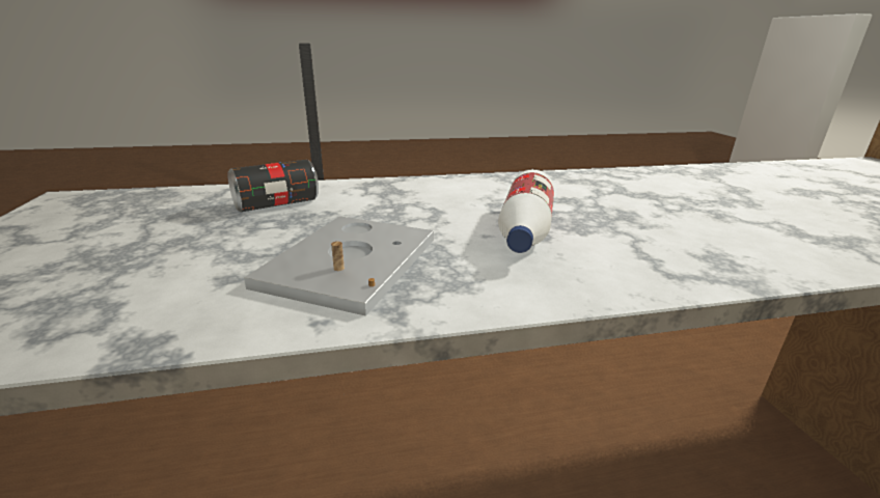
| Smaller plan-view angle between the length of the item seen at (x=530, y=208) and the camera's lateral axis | 75° |
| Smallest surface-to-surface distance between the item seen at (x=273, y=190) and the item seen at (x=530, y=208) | 297 millimeters |
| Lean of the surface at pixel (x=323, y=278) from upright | 90° |
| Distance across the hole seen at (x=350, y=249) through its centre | 53 millimeters |
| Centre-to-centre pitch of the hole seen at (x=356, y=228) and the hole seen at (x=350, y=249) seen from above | 67 millimeters |
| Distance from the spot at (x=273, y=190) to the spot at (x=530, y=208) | 383 millimeters |
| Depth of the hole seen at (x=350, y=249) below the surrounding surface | 7 millimeters |
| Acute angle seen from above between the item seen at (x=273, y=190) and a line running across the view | 33° |
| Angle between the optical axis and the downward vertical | 65° |
